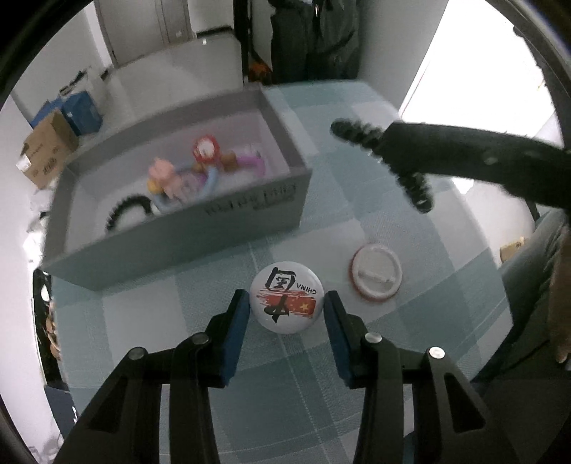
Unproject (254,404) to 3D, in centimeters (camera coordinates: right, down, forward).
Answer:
(-2.0, 10.2, 11.1)

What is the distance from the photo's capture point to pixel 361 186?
6.88 inches

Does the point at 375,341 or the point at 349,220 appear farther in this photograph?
the point at 349,220

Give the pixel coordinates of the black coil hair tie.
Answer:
[350, 129]

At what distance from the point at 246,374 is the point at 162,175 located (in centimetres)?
15.1

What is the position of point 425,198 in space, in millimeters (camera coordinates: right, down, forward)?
(56, -18, 74)

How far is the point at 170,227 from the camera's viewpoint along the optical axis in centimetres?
10.0

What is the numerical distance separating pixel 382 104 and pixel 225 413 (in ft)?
1.18

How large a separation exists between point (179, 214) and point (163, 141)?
0.10 meters

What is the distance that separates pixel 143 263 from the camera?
12.2 cm

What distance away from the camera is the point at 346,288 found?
142 millimetres

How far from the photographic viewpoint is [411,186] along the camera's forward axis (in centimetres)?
7.2

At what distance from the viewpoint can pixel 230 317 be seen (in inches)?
3.62

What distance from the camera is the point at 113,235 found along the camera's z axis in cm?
8.4

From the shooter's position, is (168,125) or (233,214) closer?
(233,214)

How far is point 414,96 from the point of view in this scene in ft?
0.98

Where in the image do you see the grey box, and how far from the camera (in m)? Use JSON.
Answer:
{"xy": [250, 211], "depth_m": 0.116}

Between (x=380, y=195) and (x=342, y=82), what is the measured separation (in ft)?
0.66

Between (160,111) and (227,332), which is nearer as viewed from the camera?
(227,332)
